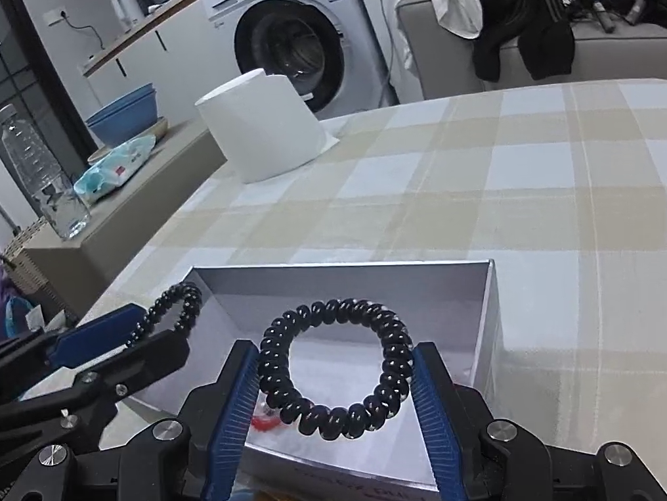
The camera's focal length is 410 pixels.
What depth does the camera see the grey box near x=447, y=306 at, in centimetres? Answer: Approximately 18.3cm.
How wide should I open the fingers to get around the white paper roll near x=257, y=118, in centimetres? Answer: I'd say 11.8cm.
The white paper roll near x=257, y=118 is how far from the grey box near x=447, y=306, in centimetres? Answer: About 34.8cm.
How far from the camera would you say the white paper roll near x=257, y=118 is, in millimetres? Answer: 447mm, roughly.
